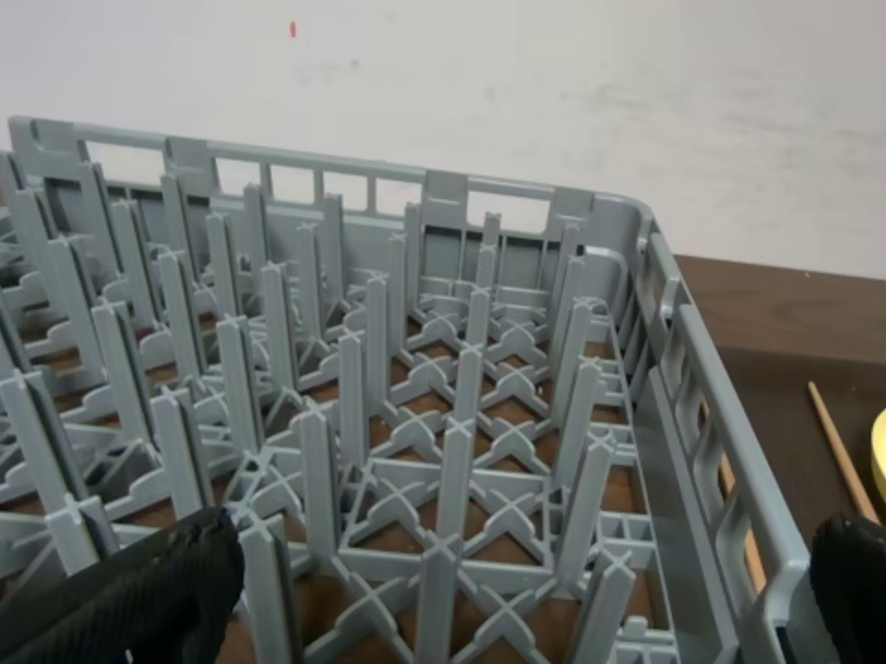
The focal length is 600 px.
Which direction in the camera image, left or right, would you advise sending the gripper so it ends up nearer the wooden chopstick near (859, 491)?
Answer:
right
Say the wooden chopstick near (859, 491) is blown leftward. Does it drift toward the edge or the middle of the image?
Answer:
the middle
